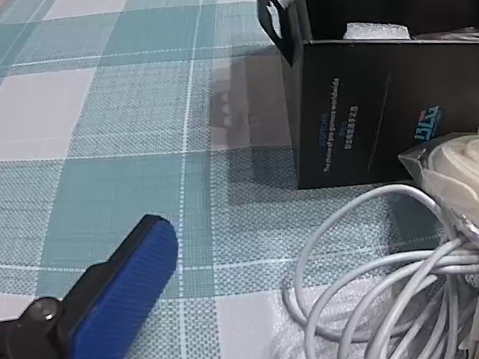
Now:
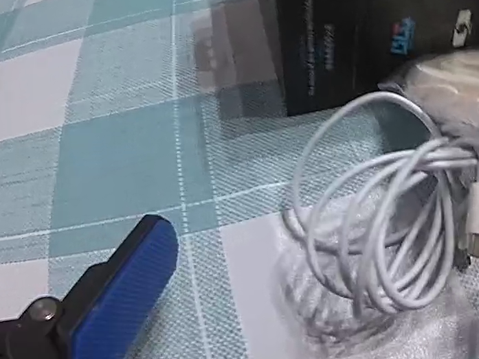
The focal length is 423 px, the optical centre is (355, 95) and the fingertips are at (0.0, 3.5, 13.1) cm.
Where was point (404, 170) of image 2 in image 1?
[418, 274]
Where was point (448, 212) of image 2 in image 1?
[453, 312]
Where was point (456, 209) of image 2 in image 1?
[462, 311]
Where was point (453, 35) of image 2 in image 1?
out of view
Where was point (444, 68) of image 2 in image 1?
[468, 157]
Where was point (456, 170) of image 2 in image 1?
[467, 273]
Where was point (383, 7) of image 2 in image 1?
[411, 93]
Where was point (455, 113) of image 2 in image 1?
[472, 218]
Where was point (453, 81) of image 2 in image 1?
[474, 180]
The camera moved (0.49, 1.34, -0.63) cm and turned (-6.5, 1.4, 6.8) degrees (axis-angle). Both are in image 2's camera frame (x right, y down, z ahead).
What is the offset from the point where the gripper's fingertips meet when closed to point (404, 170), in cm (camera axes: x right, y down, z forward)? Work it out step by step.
Same point in image 1: (418, 274)
Lens distortion: too large to triangulate
Depth ≈ 11.7 cm
Right of the camera = (x - centre x) · depth / focal length = (404 - 355) · 11.7 / 423 = 1.4 cm
Down from the camera = (y - centre y) · depth / focal length = (170 - 95) · 11.7 / 423 = 2.1 cm
Offset = (right, down, depth) - fingertips = (1.4, 2.1, 11.7) - (0.0, 3.5, 13.1) = (1.4, -1.4, -1.4) cm
Between the fingers? maybe
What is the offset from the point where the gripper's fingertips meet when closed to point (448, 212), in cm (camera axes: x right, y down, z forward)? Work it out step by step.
Same point in image 1: (453, 312)
Lens distortion: too large to triangulate
Depth ≈ 13.4 cm
Right of the camera ≈ 3.1 cm
Down from the camera ≈ 3.9 cm
Offset = (right, down, depth) - fingertips = (3.1, 3.9, 13.4) - (0.0, 3.5, 13.1) = (3.1, 0.4, 0.3) cm
Between the fingers? maybe
